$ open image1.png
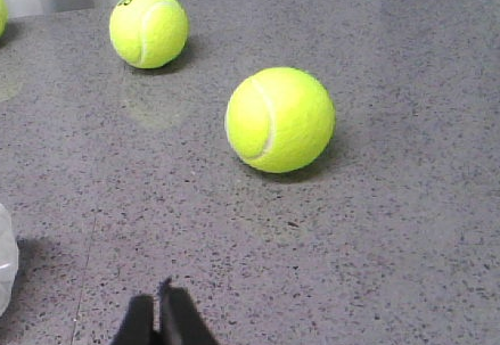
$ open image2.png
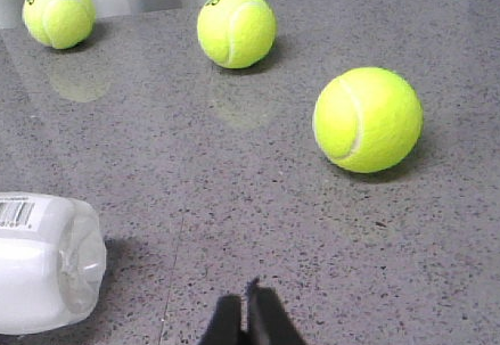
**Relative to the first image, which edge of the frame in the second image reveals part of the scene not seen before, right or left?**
Left

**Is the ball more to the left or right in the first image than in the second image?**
Left

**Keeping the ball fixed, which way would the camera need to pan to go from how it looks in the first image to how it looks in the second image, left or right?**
Left

